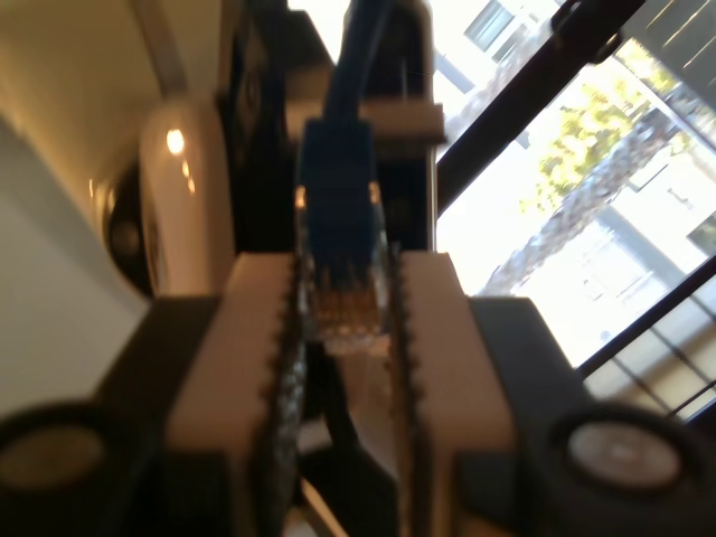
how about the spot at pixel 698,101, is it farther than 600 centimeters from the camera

Nope

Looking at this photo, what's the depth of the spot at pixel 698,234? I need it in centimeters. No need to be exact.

About 246 centimeters

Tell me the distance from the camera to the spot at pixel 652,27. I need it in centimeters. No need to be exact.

About 229 centimeters

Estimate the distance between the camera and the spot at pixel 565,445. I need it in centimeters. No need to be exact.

About 7 centimeters

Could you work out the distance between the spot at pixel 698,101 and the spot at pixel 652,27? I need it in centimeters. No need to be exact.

About 29 centimeters

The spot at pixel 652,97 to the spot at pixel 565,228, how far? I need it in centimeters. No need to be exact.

About 57 centimeters

